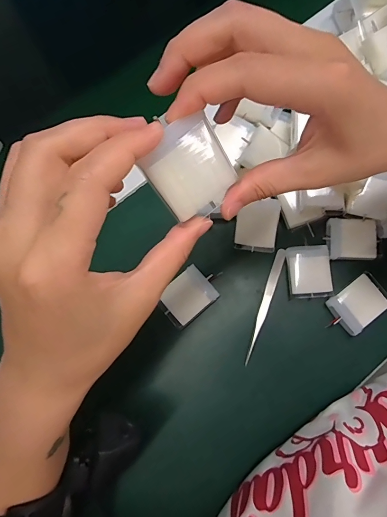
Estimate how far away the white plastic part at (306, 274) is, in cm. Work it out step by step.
Opposite edges: (309, 245), (309, 297)
Physical size parallel to the image plane ≈ 5.2 cm
Size in the image = 297 - 245 = 52 px
Focal length ≈ 350 px
Distance from the camera = focal length * physical size / size in the image = 350 * 5.2 / 52 = 35.0 cm
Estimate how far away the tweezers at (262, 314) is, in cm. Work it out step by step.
Opposite edges: (283, 249), (244, 365)
Physical size parallel to the image plane ≈ 12.3 cm
Size in the image = sqrt((283 - 244)^2 + (365 - 249)^2) = 122 px
Distance from the camera = focal length * physical size / size in the image = 350 * 12.3 / 122 = 35.3 cm
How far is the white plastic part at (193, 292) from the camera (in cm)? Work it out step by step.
Opposite edges: (166, 314), (207, 278)
Physical size parallel to the image plane ≈ 5.4 cm
Size in the image = sqrt((207 - 166)^2 + (314 - 278)^2) = 55 px
Distance from the camera = focal length * physical size / size in the image = 350 * 5.4 / 55 = 34.4 cm
